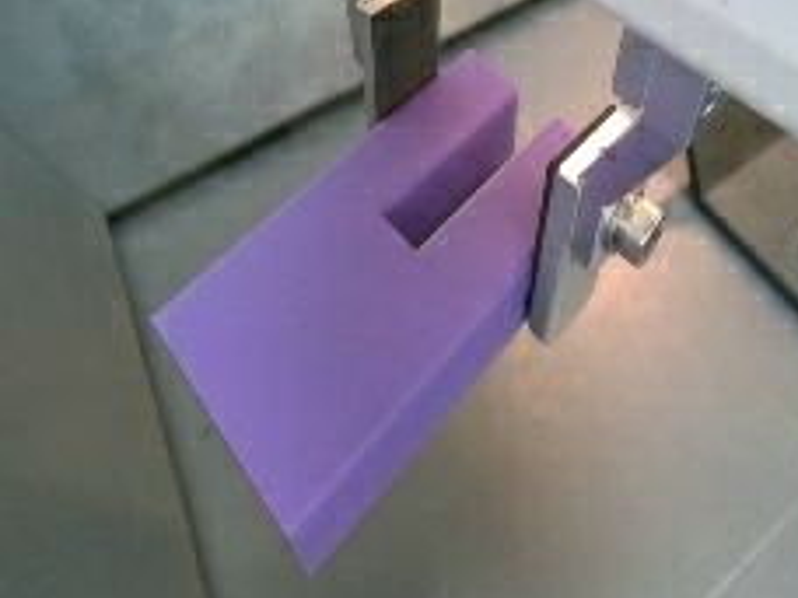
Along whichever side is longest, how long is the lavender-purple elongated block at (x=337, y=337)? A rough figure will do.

10 cm.

